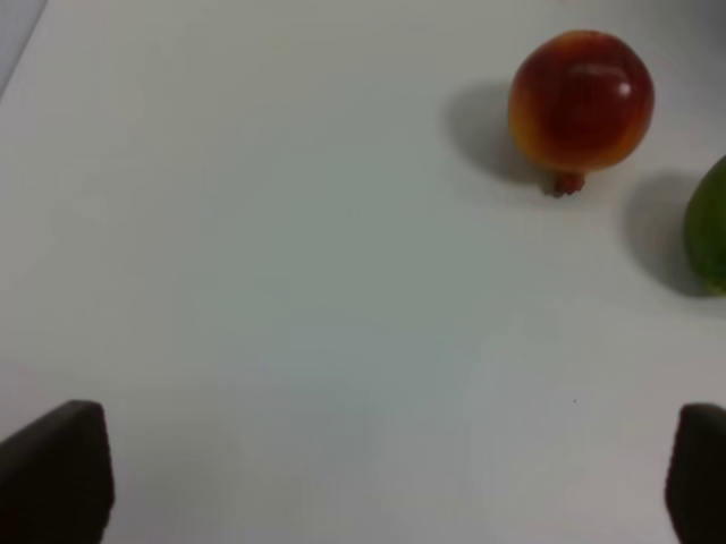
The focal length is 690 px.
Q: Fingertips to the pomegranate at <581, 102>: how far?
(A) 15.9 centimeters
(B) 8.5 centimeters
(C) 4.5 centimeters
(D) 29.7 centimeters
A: (D) 29.7 centimeters
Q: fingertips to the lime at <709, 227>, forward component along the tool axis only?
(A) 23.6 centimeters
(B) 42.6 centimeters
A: (A) 23.6 centimeters
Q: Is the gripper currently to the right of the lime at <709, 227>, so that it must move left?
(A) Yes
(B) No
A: (B) No
